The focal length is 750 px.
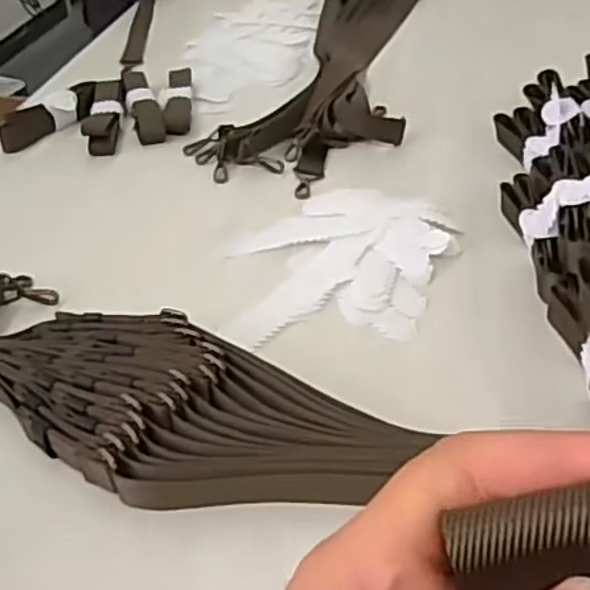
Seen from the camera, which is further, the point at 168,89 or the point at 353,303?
the point at 168,89

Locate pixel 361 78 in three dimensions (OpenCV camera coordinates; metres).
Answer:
(0.108, -0.357, 1.223)

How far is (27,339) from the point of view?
699mm

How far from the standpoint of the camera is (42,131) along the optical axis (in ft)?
3.533

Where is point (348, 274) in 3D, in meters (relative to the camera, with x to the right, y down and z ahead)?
(0.057, -0.024, 0.819)

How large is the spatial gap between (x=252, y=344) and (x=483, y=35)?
0.883 meters

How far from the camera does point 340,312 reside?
2.531ft

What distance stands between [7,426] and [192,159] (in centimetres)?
49.5

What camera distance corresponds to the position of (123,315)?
729mm

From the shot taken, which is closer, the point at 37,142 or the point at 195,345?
the point at 195,345

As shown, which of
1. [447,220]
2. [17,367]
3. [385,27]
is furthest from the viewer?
[385,27]

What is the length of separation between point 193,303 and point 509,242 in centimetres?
36.0

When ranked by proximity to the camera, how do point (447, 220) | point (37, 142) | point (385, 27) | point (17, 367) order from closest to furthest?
point (17, 367) → point (447, 220) → point (37, 142) → point (385, 27)

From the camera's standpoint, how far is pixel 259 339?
736 mm

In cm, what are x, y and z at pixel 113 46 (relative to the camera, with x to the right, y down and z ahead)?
(-33.6, -45.8, 134.5)

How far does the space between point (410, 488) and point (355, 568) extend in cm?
2.1

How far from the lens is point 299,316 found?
0.767 m

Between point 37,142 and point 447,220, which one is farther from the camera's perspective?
point 37,142

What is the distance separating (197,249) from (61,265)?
158 millimetres

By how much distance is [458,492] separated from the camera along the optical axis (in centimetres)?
17.0

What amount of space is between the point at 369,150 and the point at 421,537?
3.002 feet

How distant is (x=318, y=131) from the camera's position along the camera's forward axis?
1.024 metres

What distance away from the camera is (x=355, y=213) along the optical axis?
906mm
